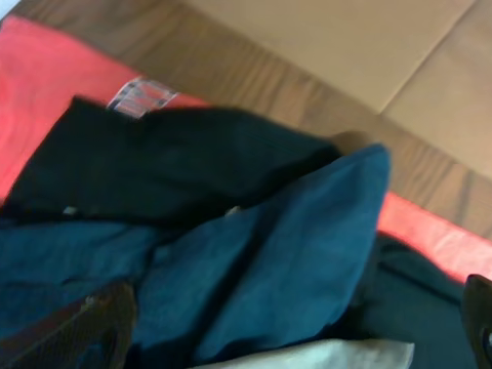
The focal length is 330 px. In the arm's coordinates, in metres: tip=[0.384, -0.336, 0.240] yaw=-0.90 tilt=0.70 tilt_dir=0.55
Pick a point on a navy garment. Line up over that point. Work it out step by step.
Navy garment: pixel (244, 281)
Where the gripper would land: (273, 286)
Gap right in the picture ≈ -0.023 m
Gap up in the picture ≈ 0.004 m
Picture right, in the arm's axes = (cos(yaw), sin(yaw)) = (cos(-0.90), sin(-0.90)) = (0.622, -0.783)
Picture up, in the arm's axes = (-sin(yaw), cos(yaw)) = (0.783, 0.622)
Move = gap right × picture right + gap up × picture up = -0.023 × (0.622, -0.783) + 0.004 × (0.783, 0.622) = (-0.011, 0.020) m
Goal = tip + move = (0.384, -0.336) + (-0.011, 0.020) = (0.373, -0.316) m
Length of the move = √((-0.011)² + 0.020²) = 0.023 m
Lined up to begin with (within 0.02 m)? 0.023 ≥ 0.02, so no
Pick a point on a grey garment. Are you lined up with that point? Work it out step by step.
Grey garment: pixel (329, 354)
Where the gripper would land: (273, 286)
Gap right in the picture ≈ 0.047 m
Gap up in the picture ≈ -0.052 m
Picture right, in the arm's axes = (cos(yaw), sin(yaw)) = (cos(-0.90), sin(-0.90)) = (0.622, -0.783)
Picture up, in the arm's axes = (-sin(yaw), cos(yaw)) = (0.783, 0.622)
Move = gap right × picture right + gap up × picture up = 0.047 × (0.622, -0.783) + (-0.052) × (0.783, 0.622) = (-0.011, -0.069) m
Goal = tip + move = (0.384, -0.336) + (-0.011, -0.069) = (0.373, -0.405) m
Length of the move = √((-0.011)² + (-0.069)²) = 0.070 m
Lined up (within 0.02 m)? 0.070 ≥ 0.02, so no
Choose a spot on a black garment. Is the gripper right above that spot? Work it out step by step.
Black garment: pixel (165, 168)
Where the gripper would land: (273, 286)
Gap right in the picture ≈ -0.110 m
Gap up in the picture ≈ 0.111 m
Picture right, in the arm's axes = (cos(yaw), sin(yaw)) = (cos(-0.90), sin(-0.90)) = (0.622, -0.783)
Picture up, in the arm's axes = (-sin(yaw), cos(yaw)) = (0.783, 0.622)
Move = gap right × picture right + gap up × picture up = -0.110 × (0.622, -0.783) + 0.111 × (0.783, 0.622) = (0.018, 0.155) m
Goal = tip + move = (0.384, -0.336) + (0.018, 0.155) = (0.402, -0.181) m
Length of the move = √(0.018² + 0.155²) = 0.156 m
Lined up (within 0.02 m)? 0.156 ≥ 0.02, so no
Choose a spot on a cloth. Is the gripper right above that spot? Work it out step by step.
Cloth: pixel (37, 67)
Where the gripper would land: (273, 286)
Gap right in the picture ≈ -0.249 m
Gap up in the picture ≈ 0.213 m
Picture right, in the arm's axes = (cos(yaw), sin(yaw)) = (cos(-0.90), sin(-0.90)) = (0.622, -0.783)
Picture up, in the arm's axes = (-sin(yaw), cos(yaw)) = (0.783, 0.622)
Move = gap right × picture right + gap up × picture up = -0.249 × (0.622, -0.783) + 0.213 × (0.783, 0.622) = (0.012, 0.327) m
Goal = tip + move = (0.384, -0.336) + (0.012, 0.327) = (0.396, -0.009) m
Length of the move = √(0.012² + 0.327²) = 0.327 m
Lined up (within 0.02 m)? 0.327 ≥ 0.02, so no
